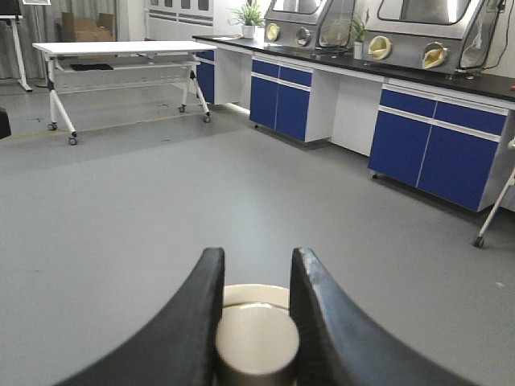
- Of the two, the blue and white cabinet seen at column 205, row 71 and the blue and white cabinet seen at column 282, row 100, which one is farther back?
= blue and white cabinet seen at column 205, row 71
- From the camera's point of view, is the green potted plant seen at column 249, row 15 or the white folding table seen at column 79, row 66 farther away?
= green potted plant
